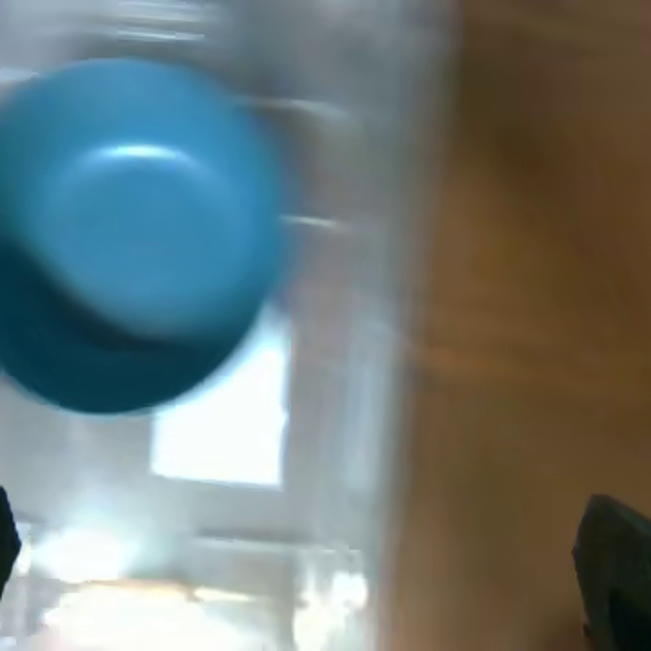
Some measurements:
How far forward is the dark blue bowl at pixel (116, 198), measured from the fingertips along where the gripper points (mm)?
261 millimetres

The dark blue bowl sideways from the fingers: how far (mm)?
left: 98 millimetres

